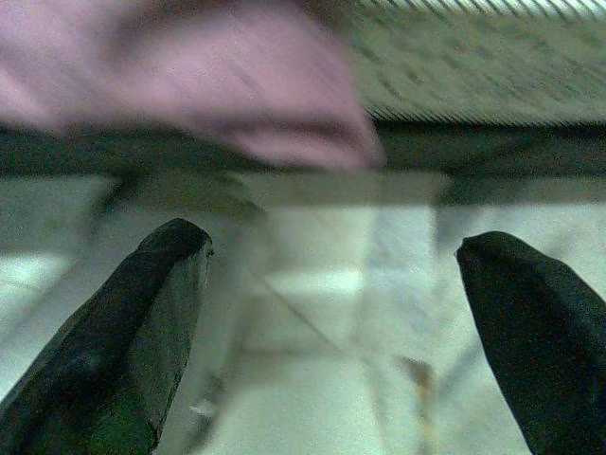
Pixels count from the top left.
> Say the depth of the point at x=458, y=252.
The point at x=458, y=252 sits about 4 inches away.
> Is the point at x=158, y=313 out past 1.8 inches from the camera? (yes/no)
yes
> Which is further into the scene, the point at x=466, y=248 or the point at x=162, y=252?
The point at x=466, y=248, I'd say.
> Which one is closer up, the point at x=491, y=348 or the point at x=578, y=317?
It's the point at x=578, y=317.
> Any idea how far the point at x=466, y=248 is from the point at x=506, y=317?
Roughly 1 inch in a straight line.
